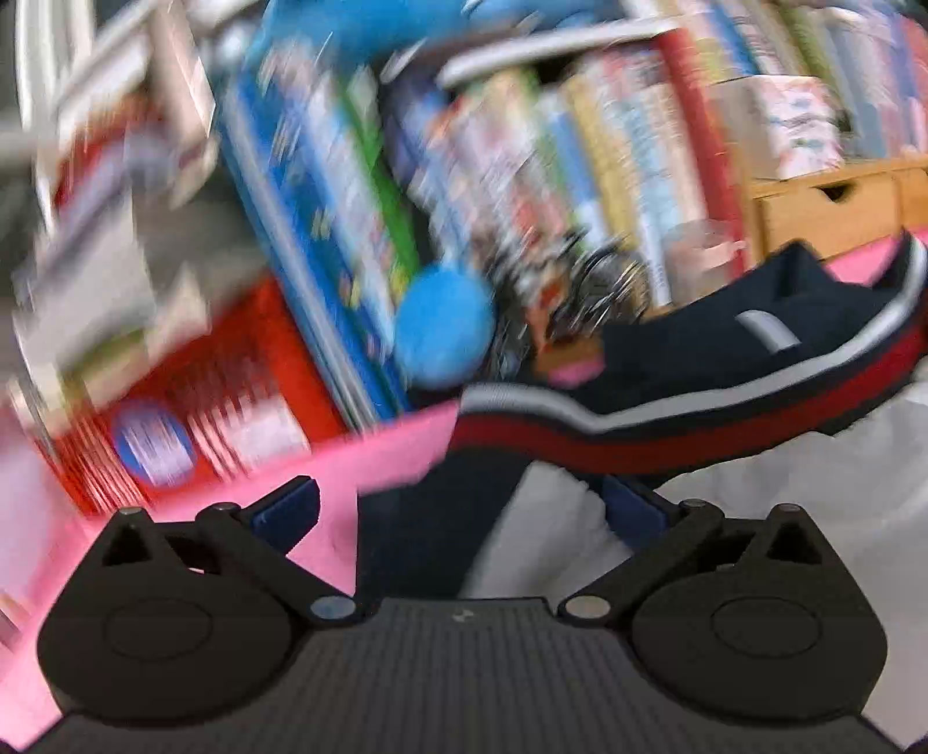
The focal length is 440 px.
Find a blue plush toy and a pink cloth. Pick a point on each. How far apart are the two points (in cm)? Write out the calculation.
Blue plush toy: at (444, 325), depth ≈ 25.5 cm
Pink cloth: at (383, 459), depth ≈ 26.0 cm
Difference in the image plane ≈ 8.9 cm
Depth difference = 26.0 - 25.5 = 0.5 cm
Straight-line distance = √(difference in the image plane² + depth difference²) = √(8.9² + 0.5²) = 8.9 cm
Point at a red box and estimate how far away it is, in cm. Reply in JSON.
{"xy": [203, 401], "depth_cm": 29.0}
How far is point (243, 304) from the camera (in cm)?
25.9
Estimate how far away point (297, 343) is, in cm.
28.3
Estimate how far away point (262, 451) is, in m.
0.307
